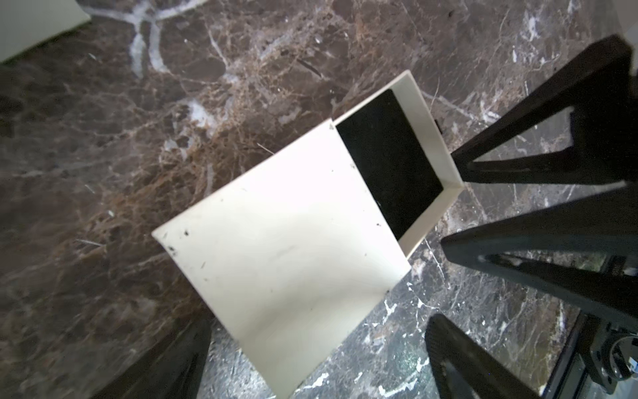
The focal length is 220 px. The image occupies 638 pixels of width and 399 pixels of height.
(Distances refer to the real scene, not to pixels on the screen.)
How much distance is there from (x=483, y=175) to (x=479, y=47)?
13.4 centimetres

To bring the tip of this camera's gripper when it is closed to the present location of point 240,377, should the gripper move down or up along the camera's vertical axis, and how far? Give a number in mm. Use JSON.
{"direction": "down", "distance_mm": 36}

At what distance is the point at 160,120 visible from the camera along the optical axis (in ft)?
0.352

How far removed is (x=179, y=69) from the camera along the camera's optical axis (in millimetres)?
111

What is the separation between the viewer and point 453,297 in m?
0.173

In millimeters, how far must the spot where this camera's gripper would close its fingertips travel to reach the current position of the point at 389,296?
75

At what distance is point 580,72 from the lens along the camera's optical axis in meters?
0.097

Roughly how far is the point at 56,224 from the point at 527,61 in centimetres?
37.3

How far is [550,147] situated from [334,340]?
294mm

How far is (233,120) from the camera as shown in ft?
0.391

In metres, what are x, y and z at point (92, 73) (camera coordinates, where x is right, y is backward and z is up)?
(-0.099, -0.098, 0.052)

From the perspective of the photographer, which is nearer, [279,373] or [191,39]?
[279,373]

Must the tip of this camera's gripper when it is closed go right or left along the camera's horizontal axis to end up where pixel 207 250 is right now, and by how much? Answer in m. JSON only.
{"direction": "left", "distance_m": 0.038}

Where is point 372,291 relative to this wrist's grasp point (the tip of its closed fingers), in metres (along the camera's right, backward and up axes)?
(0.026, -0.007, 0.011)

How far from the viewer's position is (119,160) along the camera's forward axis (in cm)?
10.1

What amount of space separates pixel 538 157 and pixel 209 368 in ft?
0.684

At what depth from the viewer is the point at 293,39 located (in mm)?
133

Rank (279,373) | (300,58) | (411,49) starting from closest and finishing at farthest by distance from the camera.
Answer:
(279,373) → (300,58) → (411,49)

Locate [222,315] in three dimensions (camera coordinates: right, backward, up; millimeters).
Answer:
(-33, -80, -39)

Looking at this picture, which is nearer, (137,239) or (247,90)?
(137,239)

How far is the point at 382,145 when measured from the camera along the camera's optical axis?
13.0 centimetres

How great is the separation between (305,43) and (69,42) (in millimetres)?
111

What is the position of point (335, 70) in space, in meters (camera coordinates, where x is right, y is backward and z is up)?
(0.013, -0.143, 0.077)

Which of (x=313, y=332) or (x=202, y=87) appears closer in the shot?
(x=313, y=332)

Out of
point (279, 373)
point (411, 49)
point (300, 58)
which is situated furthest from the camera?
point (411, 49)

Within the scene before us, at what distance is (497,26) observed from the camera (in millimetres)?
207

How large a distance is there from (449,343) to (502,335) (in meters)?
0.173
